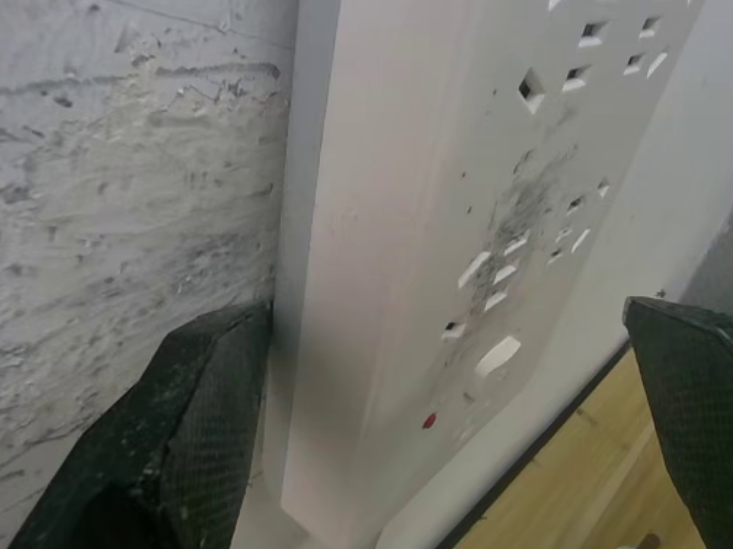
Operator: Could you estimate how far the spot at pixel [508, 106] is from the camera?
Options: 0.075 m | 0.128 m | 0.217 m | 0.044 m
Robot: 0.075 m
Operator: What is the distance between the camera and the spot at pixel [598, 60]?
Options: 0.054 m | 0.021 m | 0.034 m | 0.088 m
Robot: 0.088 m
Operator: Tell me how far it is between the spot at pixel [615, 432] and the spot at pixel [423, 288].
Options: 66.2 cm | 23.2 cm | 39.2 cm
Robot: 39.2 cm
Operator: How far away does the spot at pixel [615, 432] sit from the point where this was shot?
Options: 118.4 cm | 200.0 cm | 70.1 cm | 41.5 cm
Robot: 41.5 cm
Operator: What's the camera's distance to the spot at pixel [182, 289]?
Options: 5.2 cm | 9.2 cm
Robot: 9.2 cm
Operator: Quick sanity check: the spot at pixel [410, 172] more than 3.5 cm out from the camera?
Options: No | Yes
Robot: Yes
